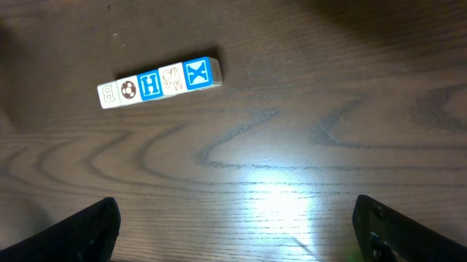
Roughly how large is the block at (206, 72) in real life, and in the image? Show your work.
Physical size ≈ 3.7 cm
Edge pixels: (185, 76), (220, 70)
Size in the image = √((220 − 185)² + (76 − 70)²) = 36 px
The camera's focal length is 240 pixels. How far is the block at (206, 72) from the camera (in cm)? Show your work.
Distance from the camera = focal length × physical size / size in the image = 240 × 3.7 / 36 = 24.7 cm
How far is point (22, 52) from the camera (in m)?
0.354
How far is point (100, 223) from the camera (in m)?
0.082
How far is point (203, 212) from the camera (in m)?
0.301
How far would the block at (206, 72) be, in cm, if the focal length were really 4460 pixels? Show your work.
Distance from the camera = focal length × physical size / size in the image = 4460 × 3.7 / 36 = 458.4 cm
